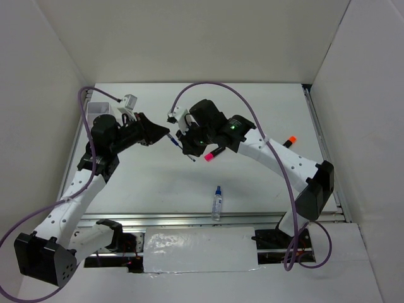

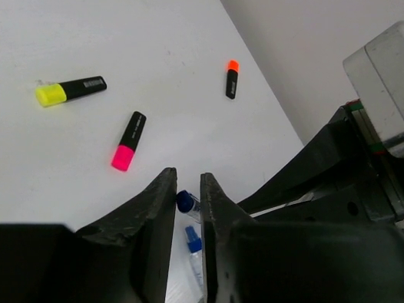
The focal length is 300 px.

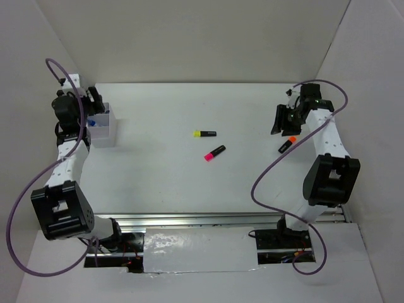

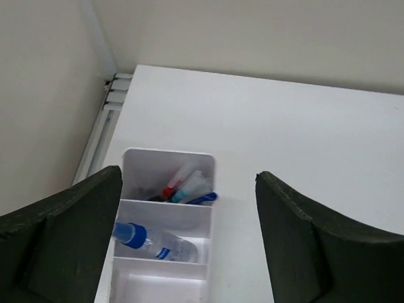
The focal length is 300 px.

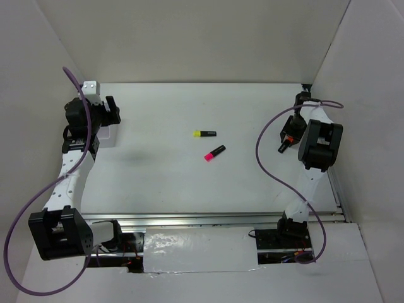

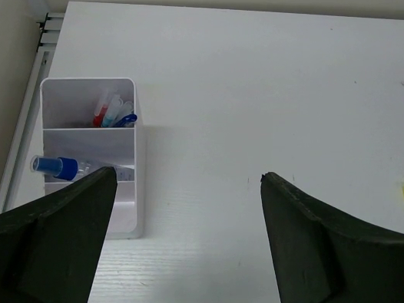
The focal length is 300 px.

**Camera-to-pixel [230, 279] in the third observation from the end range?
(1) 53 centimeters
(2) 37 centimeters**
(2) 37 centimeters

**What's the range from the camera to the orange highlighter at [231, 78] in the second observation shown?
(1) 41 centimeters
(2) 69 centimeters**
(2) 69 centimeters

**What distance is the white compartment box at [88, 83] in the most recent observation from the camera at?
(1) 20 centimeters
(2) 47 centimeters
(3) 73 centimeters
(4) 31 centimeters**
(4) 31 centimeters

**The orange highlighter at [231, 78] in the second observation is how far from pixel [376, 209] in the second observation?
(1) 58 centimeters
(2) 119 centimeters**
(1) 58 centimeters

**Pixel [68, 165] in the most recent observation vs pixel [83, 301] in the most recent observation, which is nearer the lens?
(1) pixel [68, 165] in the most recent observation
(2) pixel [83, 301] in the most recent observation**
(2) pixel [83, 301] in the most recent observation

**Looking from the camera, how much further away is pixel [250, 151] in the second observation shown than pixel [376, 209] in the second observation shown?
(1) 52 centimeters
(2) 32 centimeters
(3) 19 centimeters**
(1) 52 centimeters

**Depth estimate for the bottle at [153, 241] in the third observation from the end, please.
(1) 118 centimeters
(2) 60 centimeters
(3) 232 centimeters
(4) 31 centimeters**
(4) 31 centimeters

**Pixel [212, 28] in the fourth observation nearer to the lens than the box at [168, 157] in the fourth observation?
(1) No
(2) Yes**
(1) No

